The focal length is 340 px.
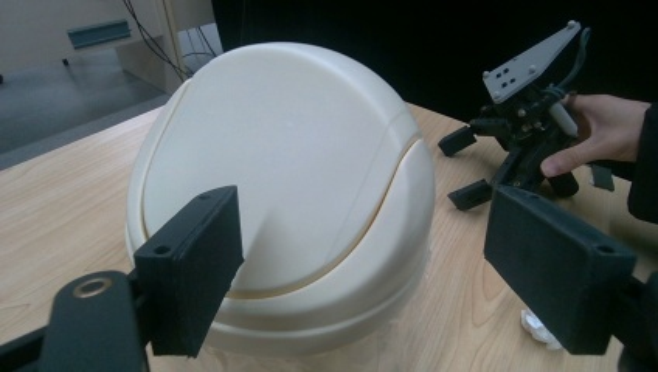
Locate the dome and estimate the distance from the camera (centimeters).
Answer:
(287, 169), 11.6 centimeters

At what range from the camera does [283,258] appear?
108 mm

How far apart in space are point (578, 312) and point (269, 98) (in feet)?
0.350

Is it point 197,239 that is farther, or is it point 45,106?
point 45,106

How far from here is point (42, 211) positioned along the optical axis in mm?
311

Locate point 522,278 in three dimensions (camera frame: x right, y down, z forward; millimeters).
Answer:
(49, 23, 84)

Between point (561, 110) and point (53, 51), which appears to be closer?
point (561, 110)

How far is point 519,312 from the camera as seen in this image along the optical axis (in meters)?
0.262

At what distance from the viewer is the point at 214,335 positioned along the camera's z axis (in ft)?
0.360

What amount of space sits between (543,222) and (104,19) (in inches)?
61.45

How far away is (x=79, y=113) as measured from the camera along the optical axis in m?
1.498

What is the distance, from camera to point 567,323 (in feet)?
0.230

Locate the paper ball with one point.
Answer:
[537,326]

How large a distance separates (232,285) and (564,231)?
3.63 inches

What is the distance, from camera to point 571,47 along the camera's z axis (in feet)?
0.925

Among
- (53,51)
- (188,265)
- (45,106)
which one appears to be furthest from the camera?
(45,106)

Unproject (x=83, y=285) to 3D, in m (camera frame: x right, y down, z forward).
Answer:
(-0.045, 0.019, 0.062)

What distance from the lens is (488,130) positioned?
37.1 cm

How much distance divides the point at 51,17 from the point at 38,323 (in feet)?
4.259
